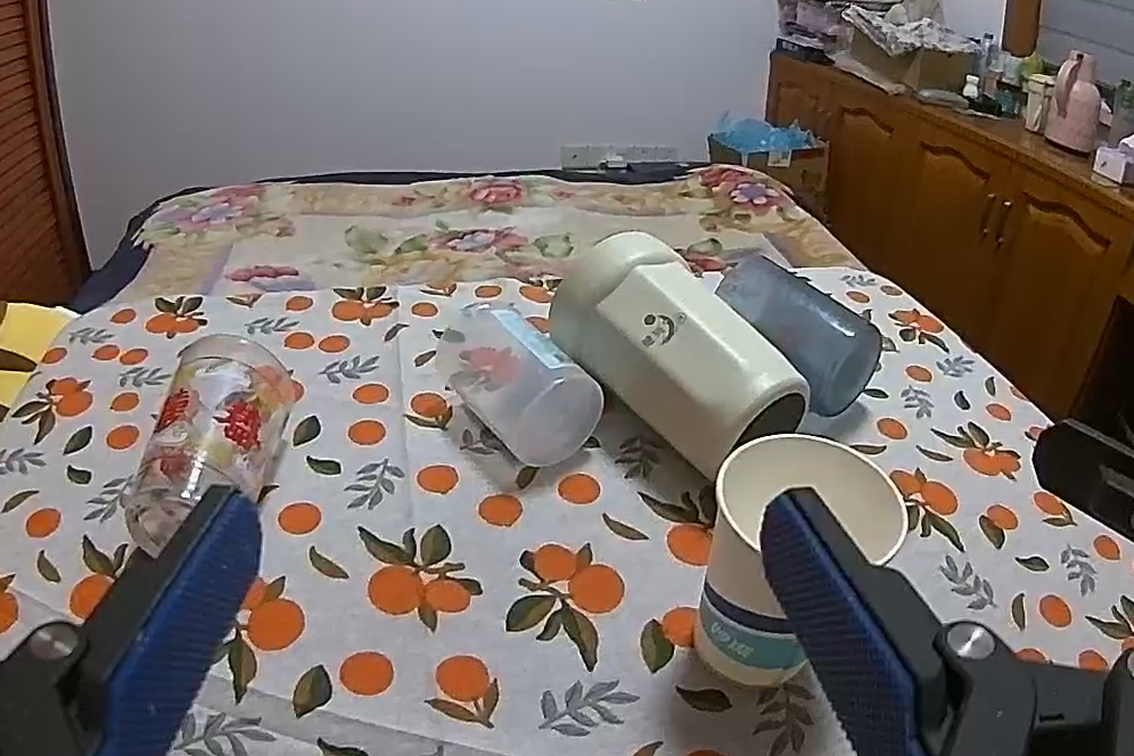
Query: After turning this image 90 degrees to the right, is the paper cup located at [744, 634] in the top or bottom half?
A: bottom
B: top
Result: A
Query: Would it be wrong to deny that the frosted plastic cup located at [534, 399] is to the right of the paper cup located at [744, 634], from the camera's perspective?
A: no
B: yes
Result: A
